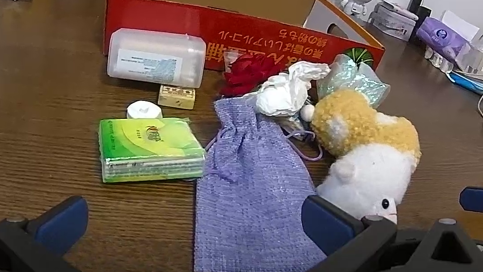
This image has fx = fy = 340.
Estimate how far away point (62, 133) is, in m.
0.242
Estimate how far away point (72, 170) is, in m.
0.215
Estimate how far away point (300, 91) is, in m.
0.267
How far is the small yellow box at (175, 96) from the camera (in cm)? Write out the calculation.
Actual size ≈ 3.2 cm
Edges: (159, 94), (195, 99)
Apparent size = √((195 - 159)² + (99 - 94)²) = 36 px
Distance from the camera = focal length · actual size / apparent size = 340 · 3.2 / 36 = 30.2 cm
